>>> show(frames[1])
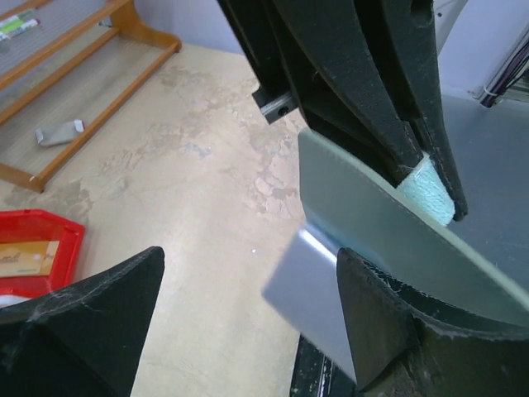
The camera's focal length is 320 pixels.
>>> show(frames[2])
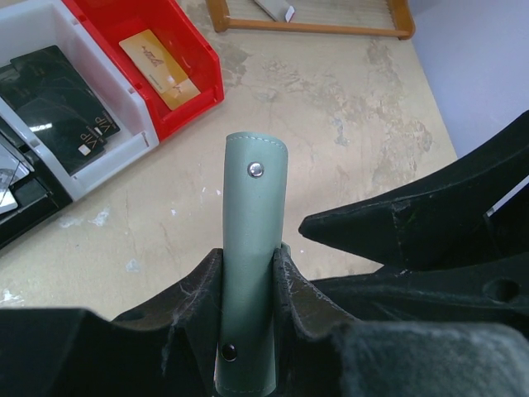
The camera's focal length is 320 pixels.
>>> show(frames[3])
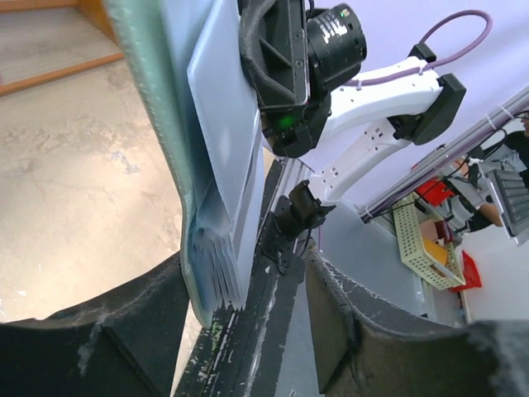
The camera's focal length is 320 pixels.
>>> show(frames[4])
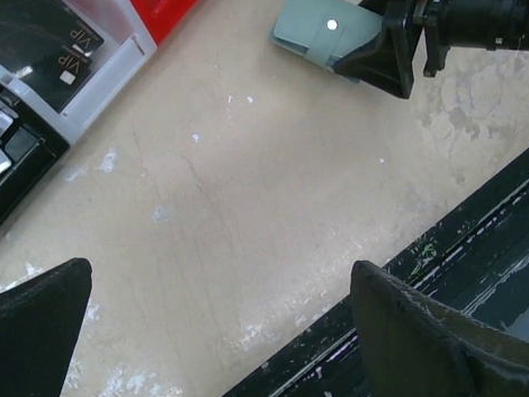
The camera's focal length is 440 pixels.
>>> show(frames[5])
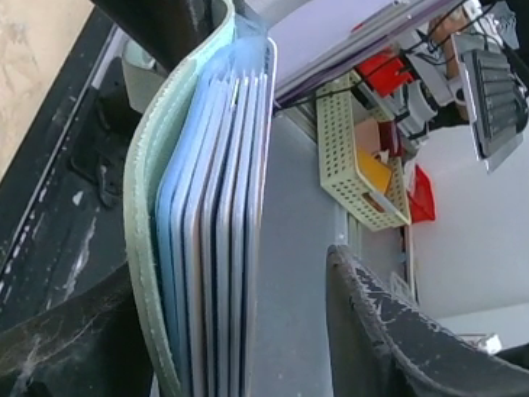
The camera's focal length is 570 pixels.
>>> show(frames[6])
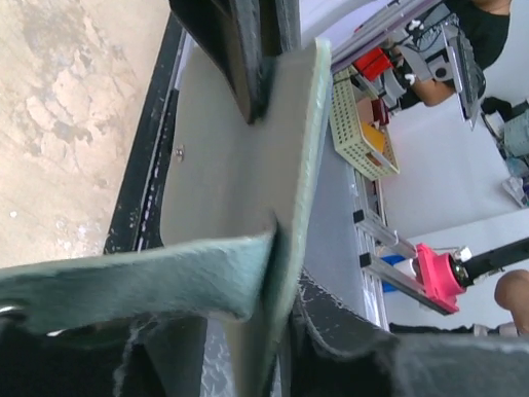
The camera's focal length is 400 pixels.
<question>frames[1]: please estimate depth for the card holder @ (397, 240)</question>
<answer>about 12 cm</answer>
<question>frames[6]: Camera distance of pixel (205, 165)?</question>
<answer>about 17 cm</answer>
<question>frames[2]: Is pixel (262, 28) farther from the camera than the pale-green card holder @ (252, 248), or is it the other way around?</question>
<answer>pixel (262, 28)</answer>
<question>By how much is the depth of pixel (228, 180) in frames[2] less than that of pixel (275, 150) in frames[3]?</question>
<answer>23 cm</answer>
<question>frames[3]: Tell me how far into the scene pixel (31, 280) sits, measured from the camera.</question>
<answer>about 40 cm</answer>
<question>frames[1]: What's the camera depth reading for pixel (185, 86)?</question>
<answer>about 74 cm</answer>
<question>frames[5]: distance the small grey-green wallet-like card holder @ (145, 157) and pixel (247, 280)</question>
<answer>about 3 cm</answer>
